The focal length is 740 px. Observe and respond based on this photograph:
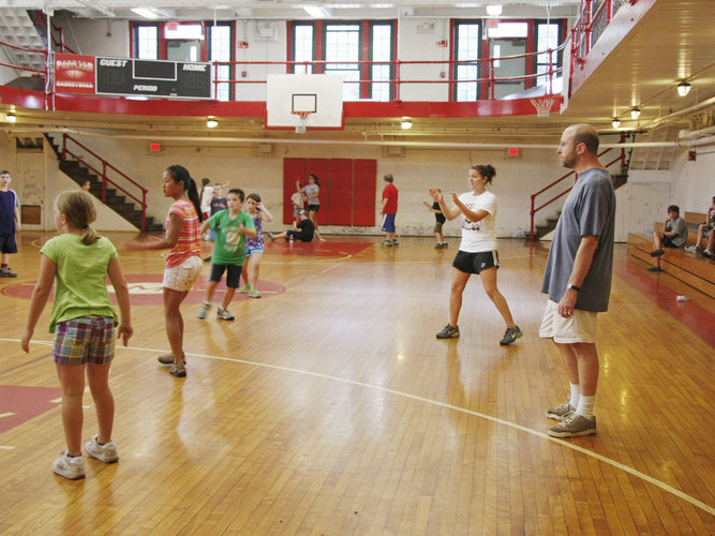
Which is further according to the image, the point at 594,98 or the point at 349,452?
the point at 594,98

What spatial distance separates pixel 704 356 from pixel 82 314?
6.21 metres

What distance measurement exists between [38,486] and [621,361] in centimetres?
543

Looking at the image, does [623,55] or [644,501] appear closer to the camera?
[644,501]

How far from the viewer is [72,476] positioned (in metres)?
4.08

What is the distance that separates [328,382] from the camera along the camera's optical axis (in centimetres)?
633

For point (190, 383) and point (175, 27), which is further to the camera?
point (175, 27)

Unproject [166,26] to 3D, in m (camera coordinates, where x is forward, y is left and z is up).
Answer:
(21.98, 5.67, 7.19)

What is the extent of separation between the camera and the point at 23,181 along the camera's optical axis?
901 inches

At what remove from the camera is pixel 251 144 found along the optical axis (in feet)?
77.5

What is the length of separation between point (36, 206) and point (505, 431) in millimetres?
21145

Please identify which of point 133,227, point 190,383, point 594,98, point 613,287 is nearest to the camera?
point 190,383

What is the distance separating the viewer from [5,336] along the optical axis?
7809mm

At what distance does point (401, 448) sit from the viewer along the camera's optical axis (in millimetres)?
4725

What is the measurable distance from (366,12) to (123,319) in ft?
66.7

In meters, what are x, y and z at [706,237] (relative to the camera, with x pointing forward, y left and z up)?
(13.24, -6.17, 0.54)

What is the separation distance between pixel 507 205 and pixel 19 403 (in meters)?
19.3

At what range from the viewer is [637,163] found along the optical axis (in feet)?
68.8

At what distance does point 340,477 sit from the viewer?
4.25 meters

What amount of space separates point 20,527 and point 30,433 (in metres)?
1.46

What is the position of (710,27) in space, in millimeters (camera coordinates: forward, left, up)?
(8519, -4009, 2736)

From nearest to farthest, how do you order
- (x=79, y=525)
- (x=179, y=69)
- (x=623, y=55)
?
1. (x=79, y=525)
2. (x=623, y=55)
3. (x=179, y=69)

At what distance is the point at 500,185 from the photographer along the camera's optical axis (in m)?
23.0
